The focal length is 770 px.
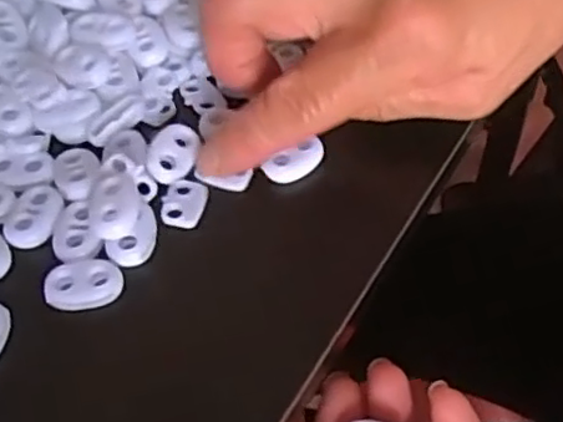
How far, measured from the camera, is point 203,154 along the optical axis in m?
0.264

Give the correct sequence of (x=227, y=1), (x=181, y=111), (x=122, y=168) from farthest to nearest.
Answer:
1. (x=181, y=111)
2. (x=122, y=168)
3. (x=227, y=1)

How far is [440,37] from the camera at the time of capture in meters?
0.222

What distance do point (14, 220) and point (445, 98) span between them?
14.3cm

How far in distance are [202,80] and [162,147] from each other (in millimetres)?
36

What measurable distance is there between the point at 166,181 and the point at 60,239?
3.8cm

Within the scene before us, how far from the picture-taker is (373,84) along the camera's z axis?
0.228 m

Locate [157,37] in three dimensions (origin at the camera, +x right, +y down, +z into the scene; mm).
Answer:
(-45, -64, 291)

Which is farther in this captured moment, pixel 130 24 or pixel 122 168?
pixel 130 24

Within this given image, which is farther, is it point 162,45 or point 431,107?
point 162,45

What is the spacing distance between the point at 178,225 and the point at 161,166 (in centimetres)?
2.3

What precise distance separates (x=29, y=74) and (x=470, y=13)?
15.3cm

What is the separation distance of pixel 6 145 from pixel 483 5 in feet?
0.531

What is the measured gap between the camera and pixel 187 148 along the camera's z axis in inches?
10.46

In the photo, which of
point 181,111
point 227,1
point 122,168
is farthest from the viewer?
point 181,111

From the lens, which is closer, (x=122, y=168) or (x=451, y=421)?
(x=451, y=421)

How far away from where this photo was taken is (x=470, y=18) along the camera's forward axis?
0.223 metres

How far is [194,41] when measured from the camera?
0.950ft

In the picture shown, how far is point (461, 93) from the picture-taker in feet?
0.797

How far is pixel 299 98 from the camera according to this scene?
23.4 cm

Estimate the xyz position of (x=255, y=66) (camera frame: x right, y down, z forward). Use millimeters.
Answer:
(-8, -46, 250)

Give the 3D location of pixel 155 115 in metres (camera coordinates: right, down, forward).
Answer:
(-0.045, -0.034, 0.282)

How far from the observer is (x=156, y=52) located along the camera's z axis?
0.287 meters
